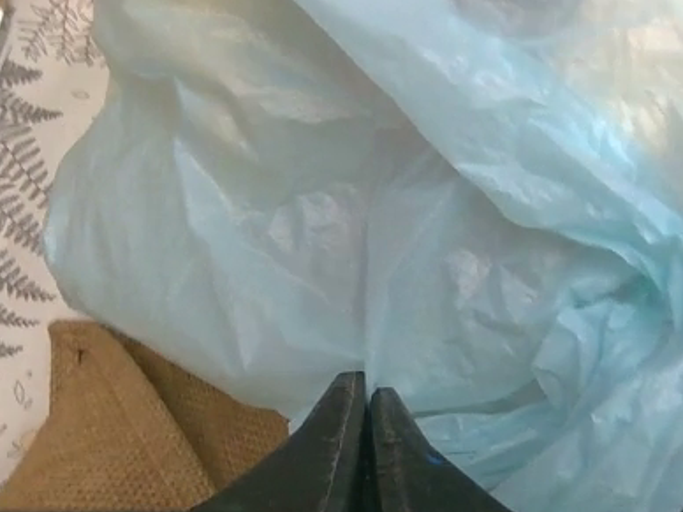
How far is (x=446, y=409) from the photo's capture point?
13.2 cm

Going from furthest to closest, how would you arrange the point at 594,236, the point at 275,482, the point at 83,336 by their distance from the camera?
the point at 83,336 → the point at 594,236 → the point at 275,482

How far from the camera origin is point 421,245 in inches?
5.33

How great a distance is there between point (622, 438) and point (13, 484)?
234 millimetres

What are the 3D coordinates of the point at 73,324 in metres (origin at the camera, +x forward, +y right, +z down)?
(0.298, -0.114, 0.030)

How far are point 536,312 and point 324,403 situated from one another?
4.3 cm

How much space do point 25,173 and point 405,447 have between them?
0.854 feet

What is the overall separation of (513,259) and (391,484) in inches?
2.24

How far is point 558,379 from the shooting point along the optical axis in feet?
0.41

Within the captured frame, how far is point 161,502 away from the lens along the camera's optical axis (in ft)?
0.86

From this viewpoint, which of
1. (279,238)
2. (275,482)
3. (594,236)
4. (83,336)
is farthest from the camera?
(83,336)

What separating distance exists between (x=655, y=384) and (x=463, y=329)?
0.04 meters

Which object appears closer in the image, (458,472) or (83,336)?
(458,472)

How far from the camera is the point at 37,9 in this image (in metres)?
0.32

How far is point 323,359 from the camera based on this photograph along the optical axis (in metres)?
0.14

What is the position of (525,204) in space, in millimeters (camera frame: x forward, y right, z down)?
(122, 33, -9)

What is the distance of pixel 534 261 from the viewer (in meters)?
0.13

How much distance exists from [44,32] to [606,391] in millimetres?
290

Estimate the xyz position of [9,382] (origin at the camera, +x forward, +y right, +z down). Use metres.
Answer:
(0.294, -0.140, 0.054)

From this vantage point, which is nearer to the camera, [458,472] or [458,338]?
[458,472]

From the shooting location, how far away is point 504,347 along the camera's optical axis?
0.423ft

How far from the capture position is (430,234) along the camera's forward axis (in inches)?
5.31

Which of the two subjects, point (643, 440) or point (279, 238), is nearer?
point (643, 440)
